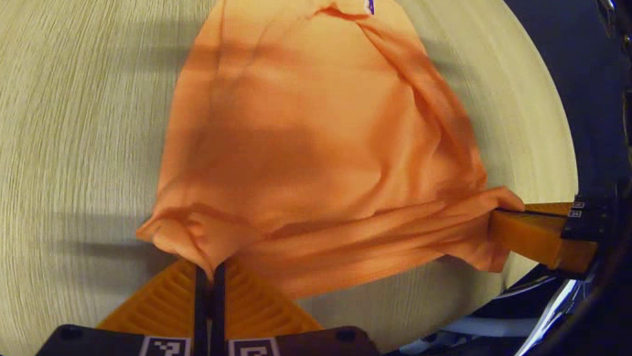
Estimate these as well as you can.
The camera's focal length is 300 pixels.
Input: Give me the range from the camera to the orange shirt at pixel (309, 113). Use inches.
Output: 8.7 inches
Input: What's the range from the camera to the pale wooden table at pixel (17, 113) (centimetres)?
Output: 13.1 centimetres
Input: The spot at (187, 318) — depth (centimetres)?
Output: 8.9 centimetres
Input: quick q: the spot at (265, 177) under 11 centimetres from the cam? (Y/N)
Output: N
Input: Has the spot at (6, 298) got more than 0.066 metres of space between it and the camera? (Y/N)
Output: Y
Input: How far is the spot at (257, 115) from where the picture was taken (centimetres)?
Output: 20.1 centimetres
